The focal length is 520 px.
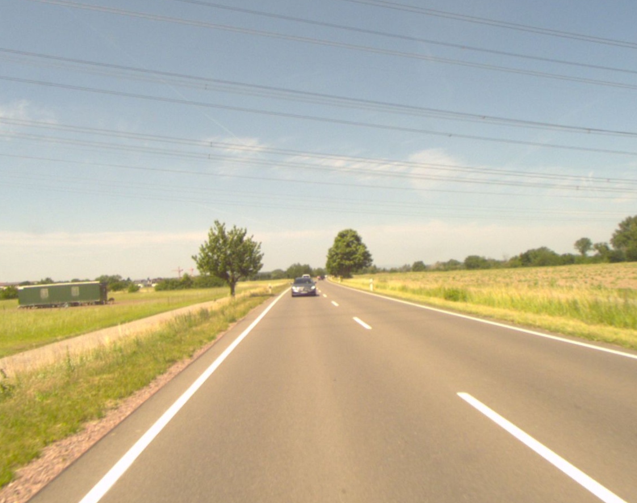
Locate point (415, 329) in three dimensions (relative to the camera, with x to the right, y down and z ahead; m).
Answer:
(2.71, 2.22, 14.81)

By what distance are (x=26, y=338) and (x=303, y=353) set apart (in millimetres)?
21229

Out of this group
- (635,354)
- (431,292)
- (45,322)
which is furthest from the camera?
(45,322)

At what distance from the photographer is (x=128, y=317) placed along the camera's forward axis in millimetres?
37319

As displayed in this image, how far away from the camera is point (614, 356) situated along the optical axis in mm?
9563

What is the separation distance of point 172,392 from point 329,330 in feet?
26.2

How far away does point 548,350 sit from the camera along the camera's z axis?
1027cm

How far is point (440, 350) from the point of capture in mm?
10841

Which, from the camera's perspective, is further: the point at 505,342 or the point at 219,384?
the point at 505,342

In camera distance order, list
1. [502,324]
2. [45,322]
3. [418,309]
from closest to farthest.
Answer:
[502,324] → [418,309] → [45,322]

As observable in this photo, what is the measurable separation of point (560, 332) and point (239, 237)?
32429 mm

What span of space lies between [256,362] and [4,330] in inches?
1062

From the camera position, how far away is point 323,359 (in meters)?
9.98

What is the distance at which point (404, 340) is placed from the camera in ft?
40.4

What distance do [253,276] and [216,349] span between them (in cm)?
2948

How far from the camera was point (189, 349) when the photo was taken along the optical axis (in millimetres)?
12330

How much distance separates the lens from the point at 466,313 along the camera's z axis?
19.2 meters

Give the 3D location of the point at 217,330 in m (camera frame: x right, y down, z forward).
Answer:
(-3.25, 2.49, 16.11)

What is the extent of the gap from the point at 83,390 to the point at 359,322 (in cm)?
1027

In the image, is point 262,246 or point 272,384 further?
point 262,246

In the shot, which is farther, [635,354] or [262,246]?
[262,246]

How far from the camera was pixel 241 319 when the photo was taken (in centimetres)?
2056

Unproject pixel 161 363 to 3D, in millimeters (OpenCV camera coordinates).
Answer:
(-3253, 2296, 10364)
